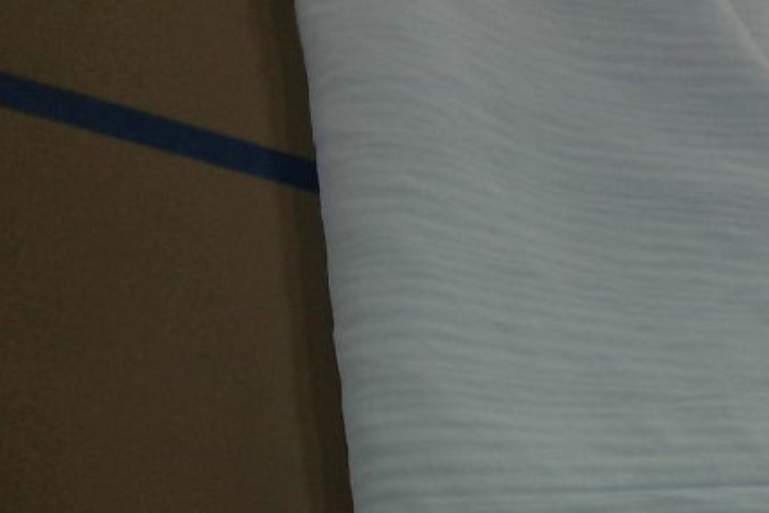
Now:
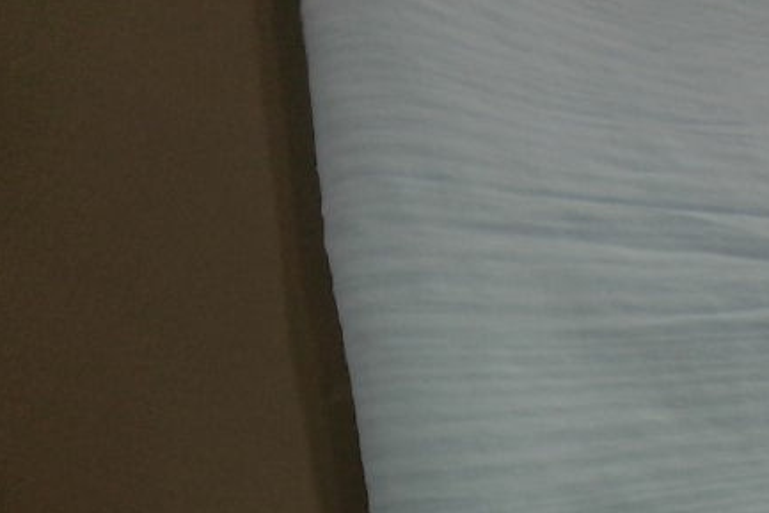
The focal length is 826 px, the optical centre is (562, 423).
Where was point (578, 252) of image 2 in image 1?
out of view
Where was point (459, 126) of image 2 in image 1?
[478, 437]
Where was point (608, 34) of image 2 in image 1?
[606, 326]
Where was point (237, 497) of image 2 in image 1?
out of view
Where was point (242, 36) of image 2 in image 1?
[289, 365]
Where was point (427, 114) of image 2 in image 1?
[451, 431]
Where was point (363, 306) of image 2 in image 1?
out of view
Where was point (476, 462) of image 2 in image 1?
out of view
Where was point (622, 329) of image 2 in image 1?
out of view
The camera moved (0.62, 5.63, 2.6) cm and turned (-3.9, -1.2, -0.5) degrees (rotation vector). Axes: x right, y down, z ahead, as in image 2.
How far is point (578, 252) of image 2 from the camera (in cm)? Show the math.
In image 1: out of view, so can't triangulate
Estimated depth ≈ 19.3 cm
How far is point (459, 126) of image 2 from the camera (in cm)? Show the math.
In image 1: (478, 437)
Lens distortion: small
Without the rotation = (478, 437) rotated by (3.9, 1.2, 0.5) degrees = (495, 380)
Shift in y = 380 − 126 = 254 px
Pixels from centre = 380 − 423 = -43 px
Depth = (focal length × move down − pixels from centre × move ahead) ÷ shift = (826 × 5.63 − (-43) × 2.6) ÷ 254 = (4650.38 − (-111.8)) ÷ 254 = 4762.18 ÷ 254 = 18.7 cm
